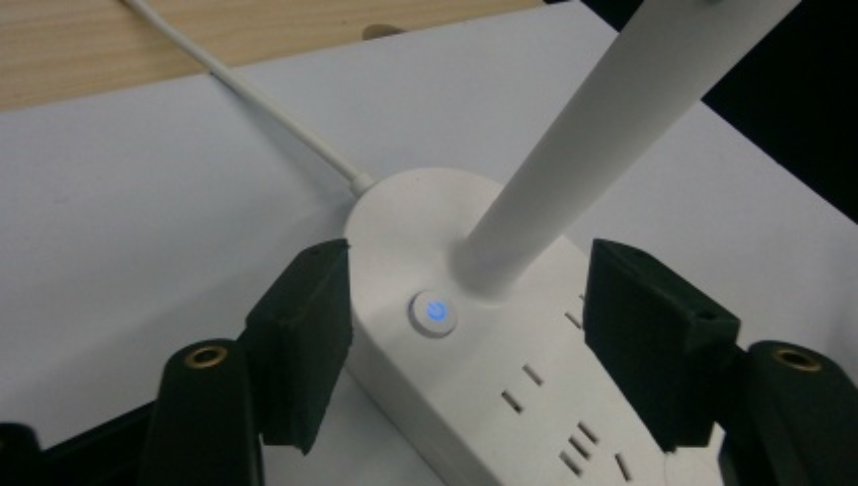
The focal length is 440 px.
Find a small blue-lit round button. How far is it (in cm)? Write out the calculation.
Position in the image: (434, 312)
Endpoints: (415, 296), (450, 331)
Size in the image = √((450 - 415)² + (331 - 296)²) = 49 px
Real size ≈ 1.5 cm
Distance = focal length · real size / size in the image = 440 · 1.5 / 49 = 13.5 cm
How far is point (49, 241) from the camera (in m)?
0.141
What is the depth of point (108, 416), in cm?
12.2
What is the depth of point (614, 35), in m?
0.419
